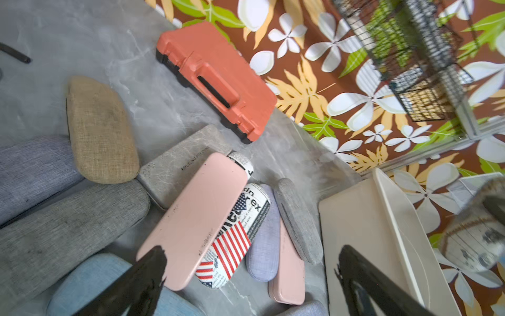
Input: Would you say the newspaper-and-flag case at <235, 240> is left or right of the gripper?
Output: Left
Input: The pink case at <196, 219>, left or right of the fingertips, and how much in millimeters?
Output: Left: 70 mm
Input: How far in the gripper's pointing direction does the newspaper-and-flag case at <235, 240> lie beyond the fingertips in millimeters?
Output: Roughly 120 mm
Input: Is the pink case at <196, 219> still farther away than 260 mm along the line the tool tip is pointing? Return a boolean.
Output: False
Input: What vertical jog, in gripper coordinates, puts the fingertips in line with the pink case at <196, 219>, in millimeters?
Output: Down: 82 mm
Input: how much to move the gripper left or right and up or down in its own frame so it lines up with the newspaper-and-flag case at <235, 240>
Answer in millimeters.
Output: Left: 23 mm; down: 135 mm
